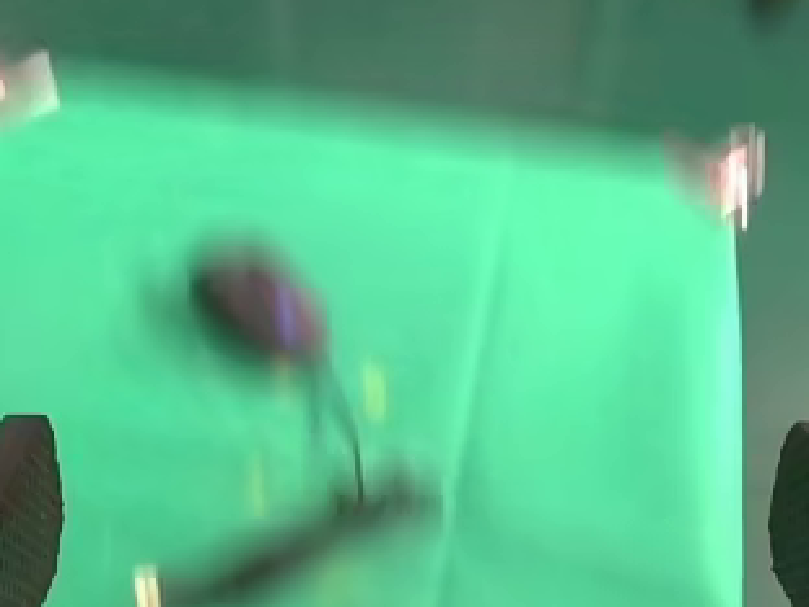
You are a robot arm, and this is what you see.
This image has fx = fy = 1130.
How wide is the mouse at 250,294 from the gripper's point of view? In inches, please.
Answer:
2.2 inches
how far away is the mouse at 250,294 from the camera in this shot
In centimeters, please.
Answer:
67.5 centimeters
